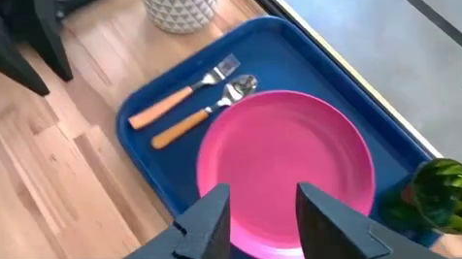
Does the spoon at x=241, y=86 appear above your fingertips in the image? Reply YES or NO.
YES.
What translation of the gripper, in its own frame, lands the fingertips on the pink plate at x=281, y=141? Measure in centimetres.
It's 5.8 centimetres to the right, 11.6 centimetres down and 36.4 centimetres forward.
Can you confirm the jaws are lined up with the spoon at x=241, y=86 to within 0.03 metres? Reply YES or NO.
NO.
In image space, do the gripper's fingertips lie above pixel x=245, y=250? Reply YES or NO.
YES.
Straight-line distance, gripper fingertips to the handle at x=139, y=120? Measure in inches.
16.4 inches, roughly.
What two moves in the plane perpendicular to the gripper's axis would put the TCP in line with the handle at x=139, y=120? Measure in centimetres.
To center the handle at x=139, y=120 on the tool axis, the gripper moves 16.3 centimetres to the left and 8.6 centimetres down.
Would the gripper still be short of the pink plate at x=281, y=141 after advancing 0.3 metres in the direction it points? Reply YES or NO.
YES.
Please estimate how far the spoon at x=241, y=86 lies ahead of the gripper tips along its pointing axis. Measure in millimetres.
418 millimetres ahead.
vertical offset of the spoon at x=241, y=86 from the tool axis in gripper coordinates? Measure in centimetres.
The up/down offset of the spoon at x=241, y=86 from the tool axis, in gripper coordinates, is 4.1 centimetres down.
